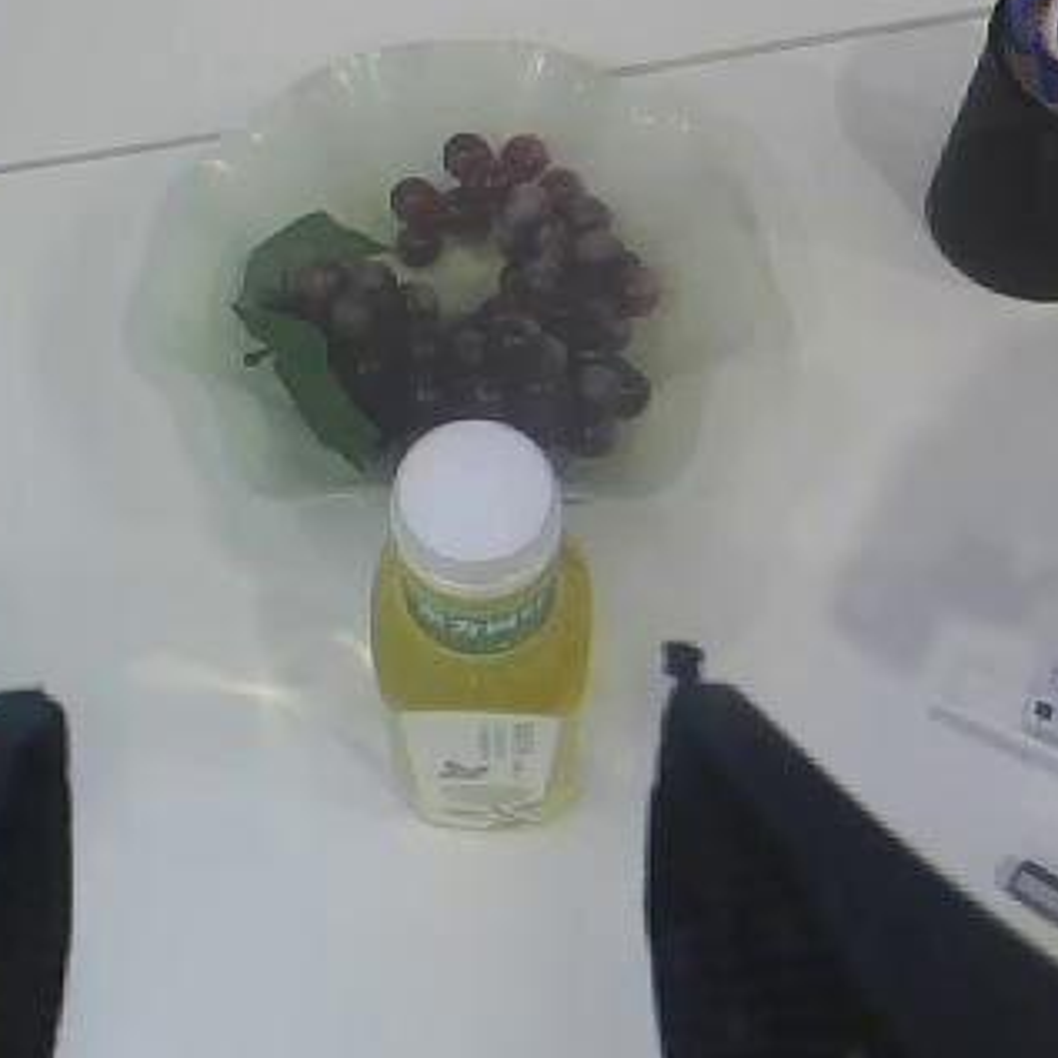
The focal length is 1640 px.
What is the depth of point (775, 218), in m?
0.664
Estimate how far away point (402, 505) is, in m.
0.392
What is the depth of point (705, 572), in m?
0.589
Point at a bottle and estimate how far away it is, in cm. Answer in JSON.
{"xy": [478, 595], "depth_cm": 39.4}
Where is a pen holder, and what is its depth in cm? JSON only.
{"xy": [1042, 201], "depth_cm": 58.6}
